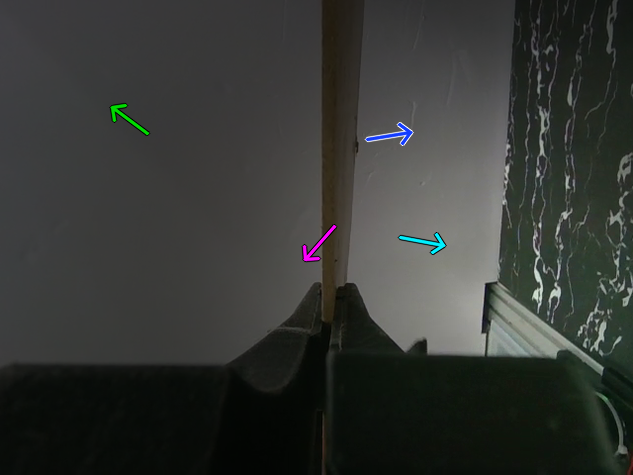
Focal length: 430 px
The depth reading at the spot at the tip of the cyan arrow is 0.681 m.
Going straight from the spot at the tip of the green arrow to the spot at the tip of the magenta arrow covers 0.347 m.
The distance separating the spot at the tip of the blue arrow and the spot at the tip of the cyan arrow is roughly 0.189 m.
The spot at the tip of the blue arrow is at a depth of 0.637 m.
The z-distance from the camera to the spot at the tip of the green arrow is 0.620 m.
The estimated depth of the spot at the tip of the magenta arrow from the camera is 0.678 m.
